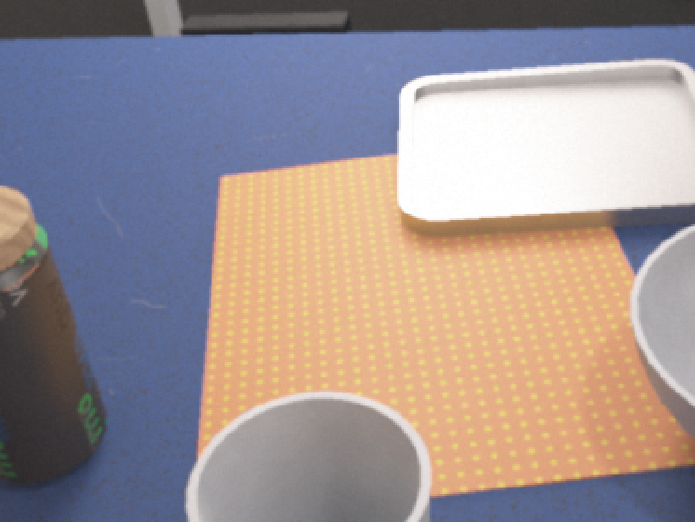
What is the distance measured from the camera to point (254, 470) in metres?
0.356

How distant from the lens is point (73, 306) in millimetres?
592

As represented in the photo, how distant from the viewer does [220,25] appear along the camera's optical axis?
2.390m

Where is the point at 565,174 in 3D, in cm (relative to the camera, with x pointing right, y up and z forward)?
(13.6, 5.4, 63.5)

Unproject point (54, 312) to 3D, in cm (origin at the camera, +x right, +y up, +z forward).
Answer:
(-12.7, -2.2, 44.6)

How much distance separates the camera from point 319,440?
1.182 ft

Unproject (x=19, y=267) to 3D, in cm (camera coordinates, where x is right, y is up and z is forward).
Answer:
(-13.6, -0.3, 42.4)

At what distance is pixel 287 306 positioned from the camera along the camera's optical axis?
22.33 inches

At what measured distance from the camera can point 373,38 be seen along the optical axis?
0.835m

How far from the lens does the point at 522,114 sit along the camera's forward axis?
2.293ft

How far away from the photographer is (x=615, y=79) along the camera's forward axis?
2.369ft

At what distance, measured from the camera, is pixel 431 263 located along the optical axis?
0.583 meters

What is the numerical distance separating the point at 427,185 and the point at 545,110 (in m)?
0.117
